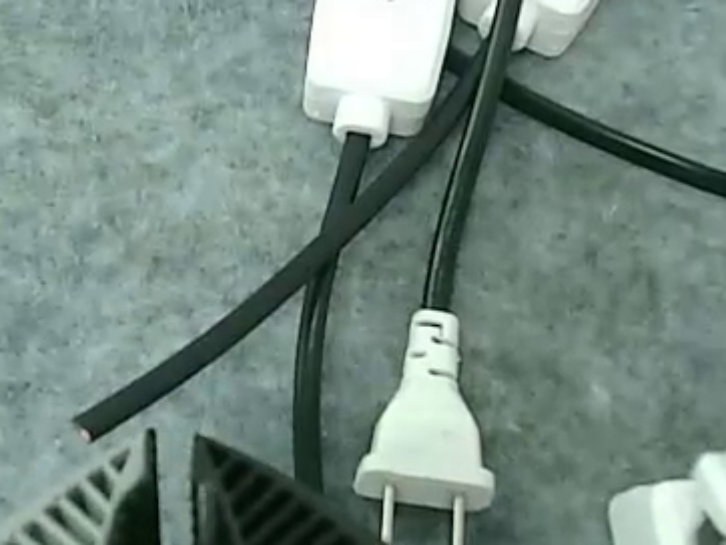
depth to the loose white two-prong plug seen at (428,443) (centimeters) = 14.8
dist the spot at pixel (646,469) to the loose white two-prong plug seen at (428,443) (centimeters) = 4.2
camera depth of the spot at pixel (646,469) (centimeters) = 16.5
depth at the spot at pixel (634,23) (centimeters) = 19.1
